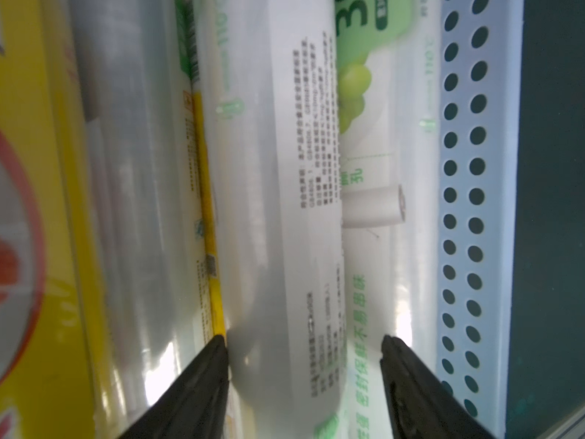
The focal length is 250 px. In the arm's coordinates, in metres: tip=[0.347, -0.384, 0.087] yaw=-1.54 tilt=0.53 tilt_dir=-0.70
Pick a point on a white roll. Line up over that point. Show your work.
White roll: pixel (271, 188)
Spot straight below the gripper: (308, 352)
Gap right in the picture ≈ -0.016 m
Gap up in the picture ≈ 0.059 m
Picture right, in the arm's axes = (cos(yaw), sin(yaw)) = (cos(-1.54), sin(-1.54)) = (0.031, -1.000)
Picture up, in the arm's axes = (-sin(yaw), cos(yaw)) = (1.000, 0.031)
Move = gap right * picture right + gap up * picture up = -0.016 * (0.031, -1.000) + 0.059 * (1.000, 0.031) = (0.059, 0.018) m
Target = tip + move = (0.347, -0.384) + (0.059, 0.018) = (0.406, -0.366) m
Distance to move = sqrt(0.059^2 + 0.018^2) = 0.062 m
Lined up already (within 0.02 m)? 0.062 >= 0.02, so no
